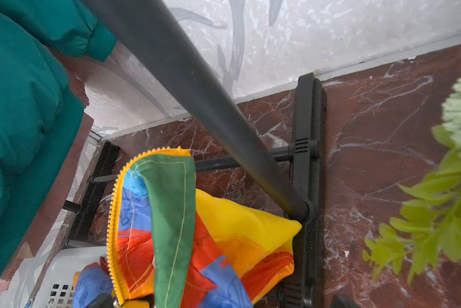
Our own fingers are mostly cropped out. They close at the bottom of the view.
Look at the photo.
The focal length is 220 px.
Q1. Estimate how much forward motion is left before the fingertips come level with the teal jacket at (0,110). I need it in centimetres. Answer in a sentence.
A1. The fingertips would draw even with the teal jacket at (0,110) after a forward move of 16.2 cm.

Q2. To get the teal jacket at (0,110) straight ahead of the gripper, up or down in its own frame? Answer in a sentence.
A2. In gripper coordinates, the vertical direction toward the teal jacket at (0,110) is up.

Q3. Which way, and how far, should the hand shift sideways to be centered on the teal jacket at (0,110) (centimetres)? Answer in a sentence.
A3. The side-to-side move that centers the gripper on the teal jacket at (0,110) is 22.6 cm left.

